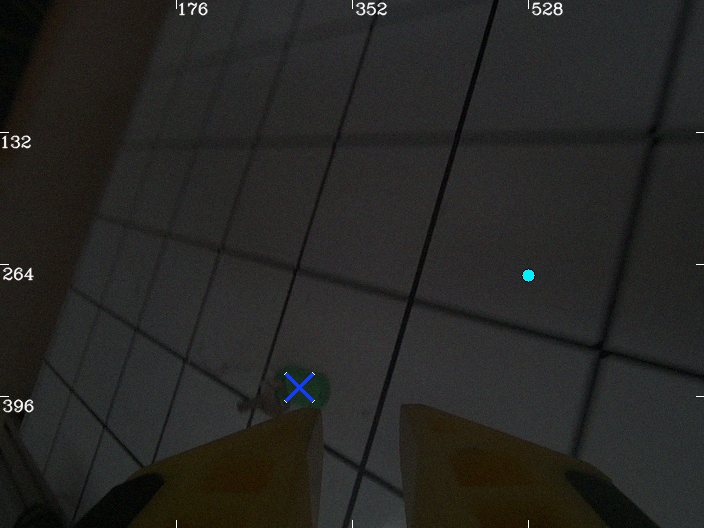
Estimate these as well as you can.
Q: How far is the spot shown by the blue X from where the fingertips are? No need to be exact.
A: Approx. 20 centimetres.
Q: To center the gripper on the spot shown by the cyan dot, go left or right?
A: Right.
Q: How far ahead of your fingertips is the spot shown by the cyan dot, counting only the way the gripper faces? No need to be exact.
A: Approx. 12 centimetres.
